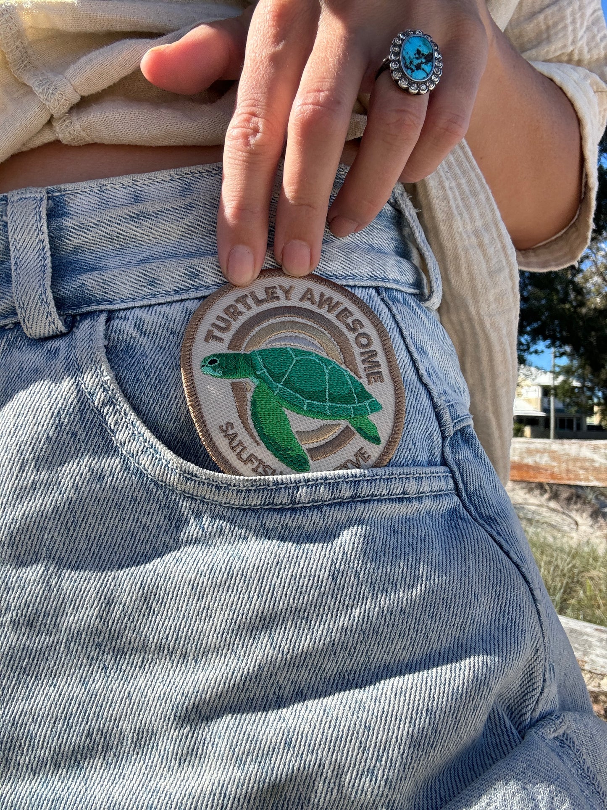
* **grip width for the belt loop @ (x=32, y=263):** 1.3 centimeters
* **approx. length of the belt loop @ (x=32, y=263):** 5.1 centimeters
* **estimated width of the turquoise ring @ (x=413, y=62):** 2.2 centimeters
* **point-to-point distance the belt loop @ (x=32, y=263)–the turquoise ring @ (x=413, y=62):** 14.7 centimeters
